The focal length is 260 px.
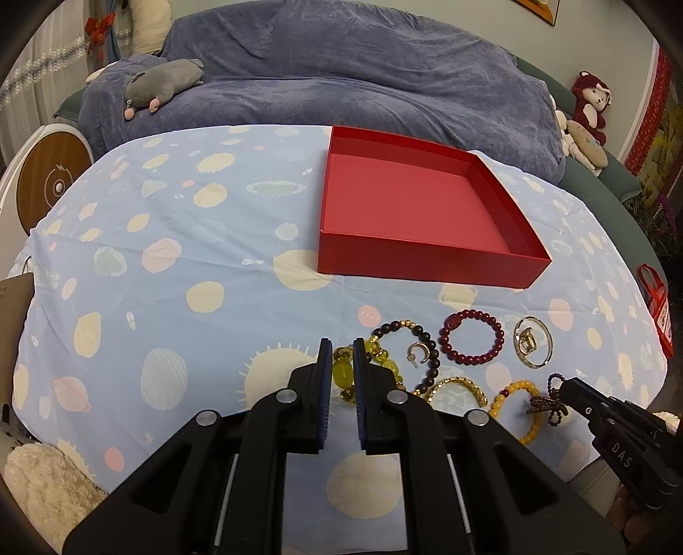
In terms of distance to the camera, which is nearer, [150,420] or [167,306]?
[150,420]

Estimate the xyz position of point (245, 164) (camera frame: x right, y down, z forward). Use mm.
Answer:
(-140, -165, 340)

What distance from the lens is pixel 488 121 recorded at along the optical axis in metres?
0.890

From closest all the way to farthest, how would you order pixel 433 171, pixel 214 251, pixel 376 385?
pixel 376 385 < pixel 214 251 < pixel 433 171

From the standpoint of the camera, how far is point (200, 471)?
0.041 meters

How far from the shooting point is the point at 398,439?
6.1 centimetres

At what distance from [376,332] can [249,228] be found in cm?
16.4

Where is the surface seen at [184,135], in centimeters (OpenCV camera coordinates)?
(-32.3, -28.9, 40.9)

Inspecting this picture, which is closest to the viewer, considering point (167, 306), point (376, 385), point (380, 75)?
point (376, 385)

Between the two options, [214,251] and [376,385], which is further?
[214,251]

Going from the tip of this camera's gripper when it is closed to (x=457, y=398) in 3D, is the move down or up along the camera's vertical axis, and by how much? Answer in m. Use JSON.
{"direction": "down", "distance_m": 0.059}

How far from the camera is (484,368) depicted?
19.1 centimetres

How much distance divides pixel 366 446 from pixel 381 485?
112mm

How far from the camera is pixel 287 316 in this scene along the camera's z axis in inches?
7.91

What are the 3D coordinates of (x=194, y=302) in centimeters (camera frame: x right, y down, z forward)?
(-12.4, 2.2, 19.6)

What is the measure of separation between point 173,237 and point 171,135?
1.198 feet

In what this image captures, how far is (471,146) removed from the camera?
838 mm

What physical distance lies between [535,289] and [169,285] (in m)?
0.394

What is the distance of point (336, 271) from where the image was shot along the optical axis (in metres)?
0.229

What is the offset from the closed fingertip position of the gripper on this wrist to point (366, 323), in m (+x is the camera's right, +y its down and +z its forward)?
(0.019, 0.002, 0.076)

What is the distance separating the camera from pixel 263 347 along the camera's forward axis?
183 mm

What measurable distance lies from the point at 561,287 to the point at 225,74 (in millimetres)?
1553

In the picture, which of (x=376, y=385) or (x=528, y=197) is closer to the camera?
(x=376, y=385)

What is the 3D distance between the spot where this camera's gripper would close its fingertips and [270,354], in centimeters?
7.5

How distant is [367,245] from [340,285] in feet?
0.146

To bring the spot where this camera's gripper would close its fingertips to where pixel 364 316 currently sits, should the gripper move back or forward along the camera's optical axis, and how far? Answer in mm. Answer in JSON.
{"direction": "forward", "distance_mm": 79}

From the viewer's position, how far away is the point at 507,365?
0.634 feet
